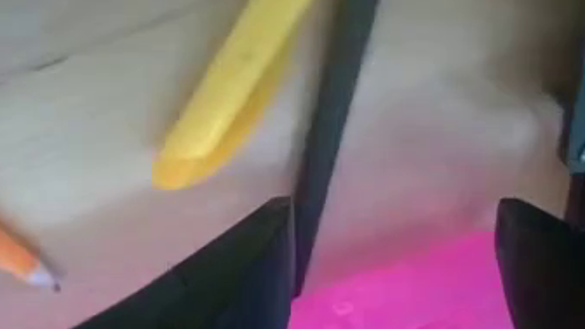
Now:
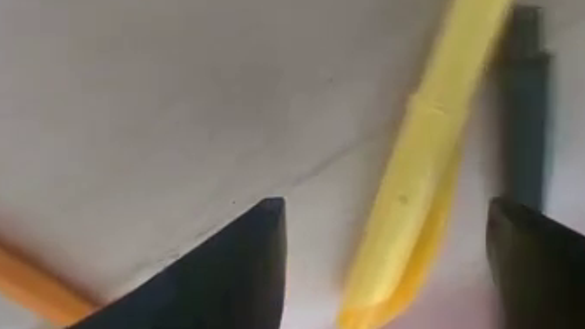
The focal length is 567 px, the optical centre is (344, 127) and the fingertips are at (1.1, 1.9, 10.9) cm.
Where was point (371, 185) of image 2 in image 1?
[209, 44]
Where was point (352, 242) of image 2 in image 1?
[179, 99]
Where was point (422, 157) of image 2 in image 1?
[270, 21]
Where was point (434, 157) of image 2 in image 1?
[281, 23]
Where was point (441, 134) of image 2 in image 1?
[290, 4]
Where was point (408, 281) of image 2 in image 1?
[228, 141]
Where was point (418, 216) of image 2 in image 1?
[255, 76]
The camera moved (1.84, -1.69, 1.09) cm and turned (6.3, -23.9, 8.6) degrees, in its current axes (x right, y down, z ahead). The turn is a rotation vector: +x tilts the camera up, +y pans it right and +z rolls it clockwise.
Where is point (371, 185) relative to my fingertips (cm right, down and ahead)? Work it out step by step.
Same point in image 1: (209, 44)
Lens distortion: small
Corrected for the turn = (209, 44) rotated by (-6.3, 23.9, -8.6) degrees = (443, 111)
Shift in y = 111 - 185 = -74 px
Pixels from centre = 111 - 127 = -16 px
Depth = (focal length × move down - pixels from centre × move ahead) / shift = (567 × (-1.69) - (-16) × 1.09) / (-74) = (-958.23 - (-17.44)) / (-74) = -940.79 / (-74) = 12.7 cm
Right of the camera = (x - centre x) × depth / focal length = (371 - 344) × 12.7 / 567 = 0.6 cm
Down from the camera = (y - centre y) × depth / focal length = (185 - 127) × 12.7 / 567 = 1.3 cm
Offset = (right, down, depth) - fingertips = (0.6, 1.3, 12.7) - (1.1, 1.9, 10.9) = (-0.5, -0.6, 1.8) cm
Is that point where the fingertips would close? no
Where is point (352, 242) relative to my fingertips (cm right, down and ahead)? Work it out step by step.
Same point in image 1: (179, 99)
Lens distortion: small
Corrected for the turn = (179, 99) rotated by (-6.3, 23.9, -8.6) degrees = (422, 169)
Shift in y = 169 - 242 = -73 px
Pixels from centre = 169 - 127 = 42 px
Depth = (focal length × move down - pixels from centre × move ahead) / shift = (567 × (-1.69) - 42 × 1.09) / (-73) = (-958.23 - 45.78) / (-73) = -1004.01 / (-73) = 13.8 cm
Right of the camera = (x - centre x) × depth / focal length = (352 - 344) × 13.8 / 567 = 0.2 cm
Down from the camera = (y - centre y) × depth / focal length = (242 - 127) × 13.8 / 567 = 2.8 cm
Offset = (right, down, depth) - fingertips = (0.2, 2.8, 13.8) - (1.1, 1.9, 10.9) = (-0.9, 0.9, 2.9) cm
Is that point where the fingertips would close? no
